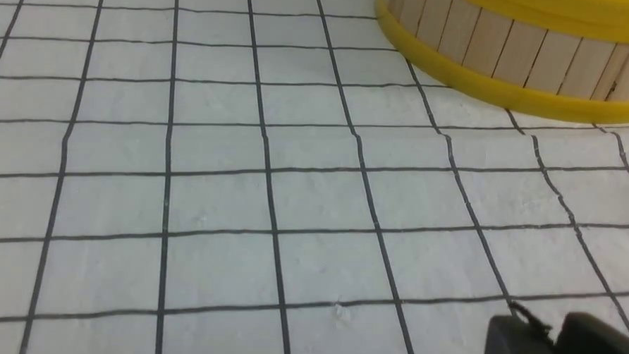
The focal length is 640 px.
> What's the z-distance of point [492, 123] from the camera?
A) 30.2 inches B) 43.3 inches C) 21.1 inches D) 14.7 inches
D
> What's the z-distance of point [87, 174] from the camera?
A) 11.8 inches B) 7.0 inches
A
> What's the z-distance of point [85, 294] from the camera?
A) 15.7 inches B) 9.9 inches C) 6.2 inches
B
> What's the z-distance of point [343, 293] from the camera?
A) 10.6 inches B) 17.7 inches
A
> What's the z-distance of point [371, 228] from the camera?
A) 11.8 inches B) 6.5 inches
A
